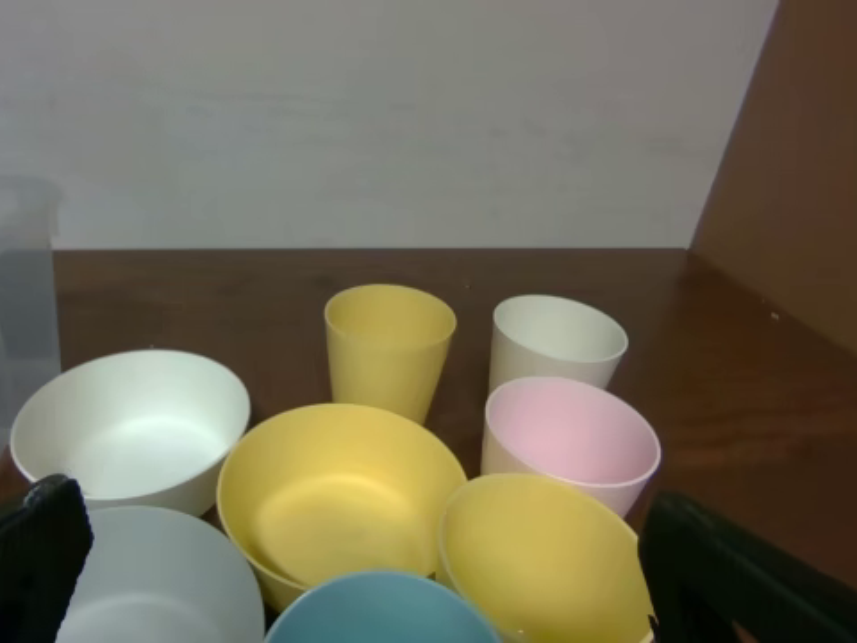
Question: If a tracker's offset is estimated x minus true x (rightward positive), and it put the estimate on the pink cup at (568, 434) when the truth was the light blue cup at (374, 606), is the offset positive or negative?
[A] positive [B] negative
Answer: [A] positive

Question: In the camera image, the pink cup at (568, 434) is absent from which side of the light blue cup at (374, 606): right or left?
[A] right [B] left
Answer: [B] left

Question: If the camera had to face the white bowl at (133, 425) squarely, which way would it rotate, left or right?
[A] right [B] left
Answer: [B] left

